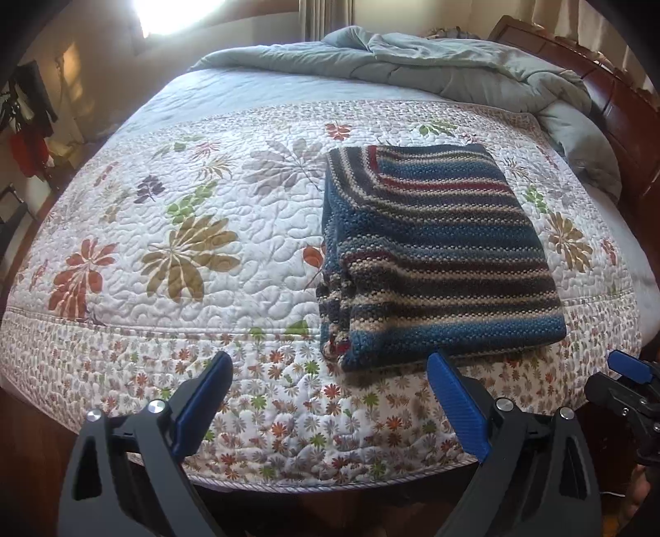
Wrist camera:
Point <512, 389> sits 20.0 centimetres from the camera.
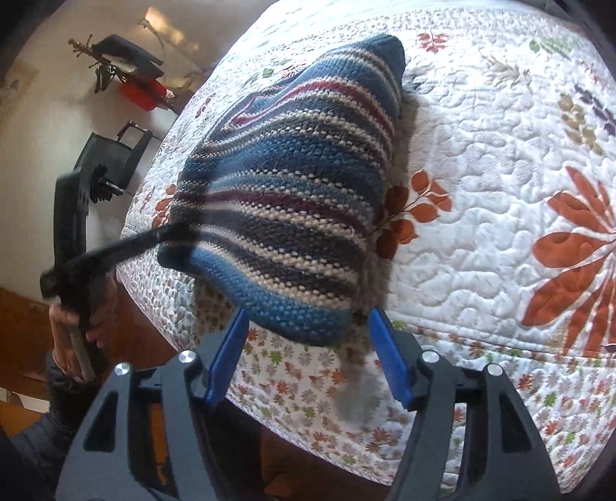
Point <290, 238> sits 13.8 centimetres from the camera.
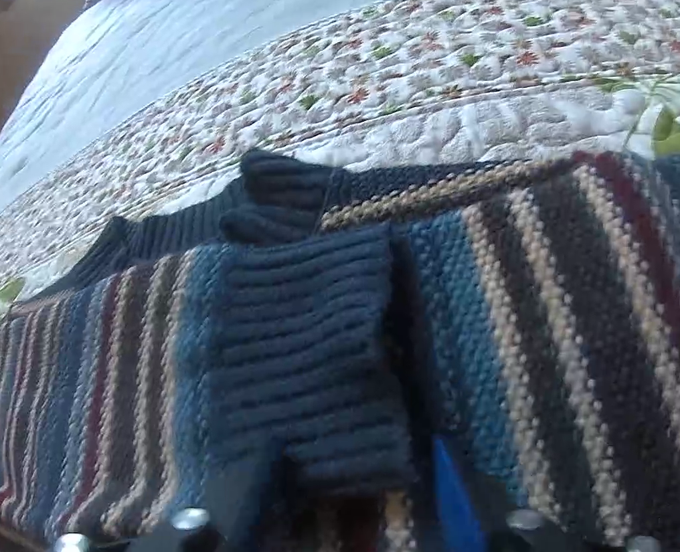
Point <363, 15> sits 27.9 centimetres from the camera.
